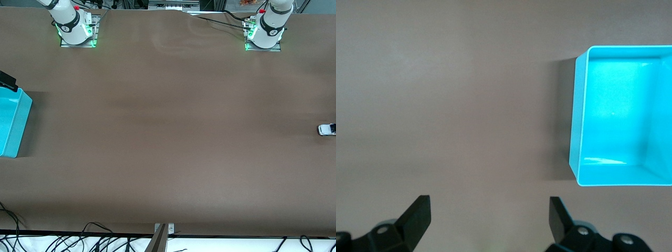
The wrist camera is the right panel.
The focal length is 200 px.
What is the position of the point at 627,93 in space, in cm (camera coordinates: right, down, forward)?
(29.2, -8.0, 48.2)

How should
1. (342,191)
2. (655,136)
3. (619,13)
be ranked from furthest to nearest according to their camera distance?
(342,191) → (655,136) → (619,13)

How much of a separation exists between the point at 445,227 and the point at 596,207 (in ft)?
1.39

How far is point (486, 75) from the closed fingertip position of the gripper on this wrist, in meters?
0.36

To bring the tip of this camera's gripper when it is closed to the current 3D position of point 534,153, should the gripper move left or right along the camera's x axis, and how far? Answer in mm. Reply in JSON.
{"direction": "right", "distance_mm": 84}

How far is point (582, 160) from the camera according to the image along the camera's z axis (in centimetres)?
52.3

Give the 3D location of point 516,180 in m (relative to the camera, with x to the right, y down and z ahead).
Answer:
(0.029, 0.141, 0.534)

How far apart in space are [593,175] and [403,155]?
0.47m

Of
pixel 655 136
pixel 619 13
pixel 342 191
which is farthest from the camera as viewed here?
pixel 342 191

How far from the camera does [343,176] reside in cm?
53.6

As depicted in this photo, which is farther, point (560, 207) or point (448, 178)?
point (448, 178)

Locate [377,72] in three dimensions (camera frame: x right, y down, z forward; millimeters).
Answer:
(-302, -129, 474)

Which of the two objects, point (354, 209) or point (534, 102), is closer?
point (534, 102)

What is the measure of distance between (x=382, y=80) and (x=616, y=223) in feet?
2.35

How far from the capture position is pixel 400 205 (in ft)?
1.82

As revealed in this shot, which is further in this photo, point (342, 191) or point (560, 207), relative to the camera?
point (342, 191)

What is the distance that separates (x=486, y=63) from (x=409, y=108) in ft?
0.72

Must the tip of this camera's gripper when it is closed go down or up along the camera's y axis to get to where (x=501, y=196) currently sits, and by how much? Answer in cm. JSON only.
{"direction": "down", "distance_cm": 12.8}

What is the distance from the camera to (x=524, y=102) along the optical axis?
48.8 centimetres

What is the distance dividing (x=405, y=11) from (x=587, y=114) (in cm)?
48.0

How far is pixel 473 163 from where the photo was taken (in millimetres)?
524

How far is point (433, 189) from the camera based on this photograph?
1.778 ft

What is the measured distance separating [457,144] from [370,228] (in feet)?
1.20

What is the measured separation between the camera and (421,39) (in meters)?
0.46

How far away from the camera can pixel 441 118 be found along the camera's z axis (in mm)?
498

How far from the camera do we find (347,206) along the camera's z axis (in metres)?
0.56

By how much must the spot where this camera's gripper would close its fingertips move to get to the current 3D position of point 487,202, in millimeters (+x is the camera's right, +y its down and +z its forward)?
(-36, 144, 386)
